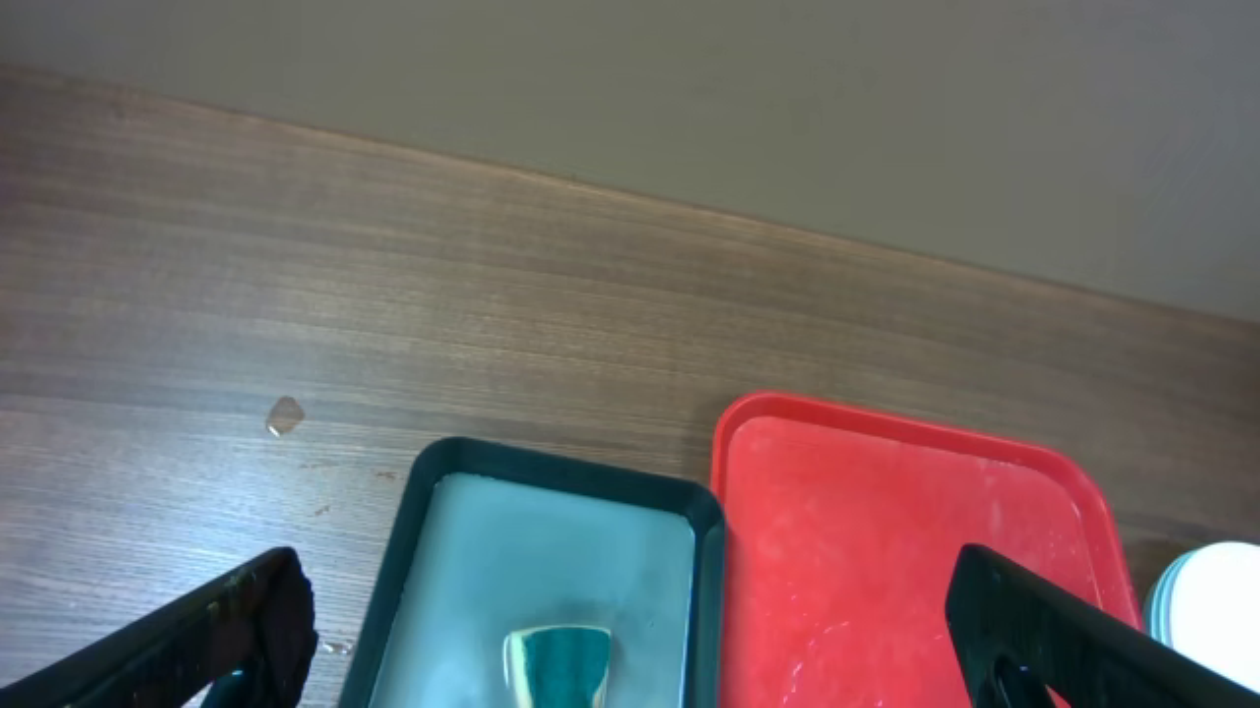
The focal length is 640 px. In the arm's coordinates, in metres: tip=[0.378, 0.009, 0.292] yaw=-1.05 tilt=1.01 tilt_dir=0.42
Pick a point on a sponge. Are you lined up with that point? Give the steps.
Sponge: at (556, 659)
Where the gripper would land if lowered straight down: (534, 698)
Error right in the picture ~ 0.008 m
Error up in the picture ~ 0.017 m
Picture right, in the arm's axes = (cos(yaw), sin(yaw)) = (cos(-1.05), sin(-1.05)) = (0.498, -0.867)
Picture up, in the arm's axes = (-sin(yaw), cos(yaw)) = (0.867, 0.498)
Move = error right * picture right + error up * picture up = 0.008 * (0.498, -0.867) + 0.017 * (0.867, 0.498) = (0.019, 0.002) m
New position = tip + move = (0.378, 0.009) + (0.019, 0.002) = (0.397, 0.011) m
Distance to move = sqrt(0.019**2 + 0.002**2) = 0.019 m
Lined up (within 0.02 m)? 0.019 < 0.02, so yes
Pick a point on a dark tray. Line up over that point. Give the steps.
Dark tray: at (455, 531)
Where the gripper would land if lowered straight down: (534, 698)
Error right in the picture ~ -0.055 m
Error up in the picture ~ 0.089 m
Picture right, in the arm's axes = (cos(yaw), sin(yaw)) = (cos(-1.05), sin(-1.05)) = (0.498, -0.867)
Picture up, in the arm's axes = (-sin(yaw), cos(yaw)) = (0.867, 0.498)
Move = error right * picture right + error up * picture up = -0.055 * (0.498, -0.867) + 0.089 * (0.867, 0.498) = (0.050, 0.092) m
New position = tip + move = (0.378, 0.009) + (0.050, 0.092) = (0.428, 0.101) m
Distance to move = sqrt(0.050**2 + 0.092**2) = 0.105 m
Lined up to begin with (within 0.02 m)? 0.105 >= 0.02, so no
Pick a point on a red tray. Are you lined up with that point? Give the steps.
Red tray: at (886, 531)
Where the gripper would land if lowered straight down: (534, 698)
Error right in the picture ~ 0.229 m
Error up in the picture ~ 0.106 m
Picture right, in the arm's axes = (cos(yaw), sin(yaw)) = (cos(-1.05), sin(-1.05)) = (0.498, -0.867)
Picture up, in the arm's axes = (-sin(yaw), cos(yaw)) = (0.867, 0.498)
Move = error right * picture right + error up * picture up = 0.229 * (0.498, -0.867) + 0.106 * (0.867, 0.498) = (0.206, -0.146) m
New position = tip + move = (0.378, 0.009) + (0.206, -0.146) = (0.584, -0.137) m
Distance to move = sqrt(0.206**2 + (-0.146)**2) = 0.252 m
Lined up (within 0.02 m)? 0.252 >= 0.02, so no
